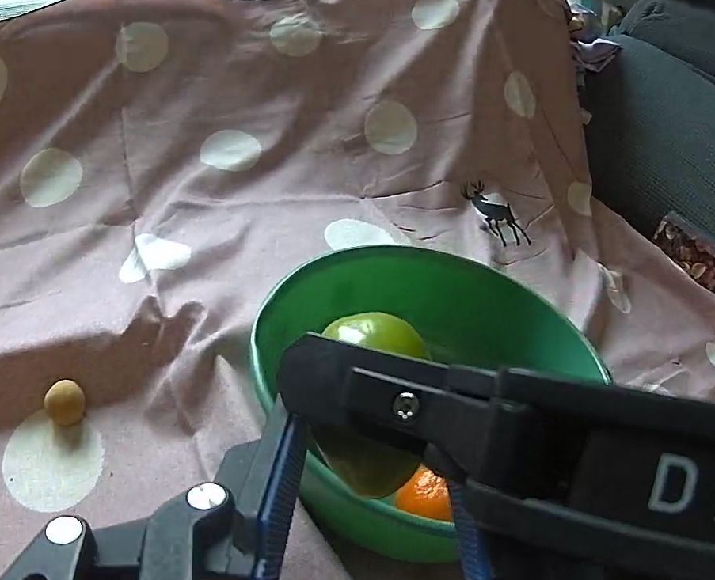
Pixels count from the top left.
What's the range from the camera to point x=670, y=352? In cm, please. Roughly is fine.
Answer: Approximately 45 centimetres.
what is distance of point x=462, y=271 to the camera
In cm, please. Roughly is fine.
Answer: Approximately 33 centimetres.
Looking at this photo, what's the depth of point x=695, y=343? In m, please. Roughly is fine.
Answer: Approximately 0.48 metres.
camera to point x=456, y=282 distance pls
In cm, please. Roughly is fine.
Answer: Approximately 33 centimetres.
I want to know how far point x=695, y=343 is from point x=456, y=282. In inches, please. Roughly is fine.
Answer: Approximately 15 inches.
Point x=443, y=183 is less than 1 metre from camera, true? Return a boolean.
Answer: True
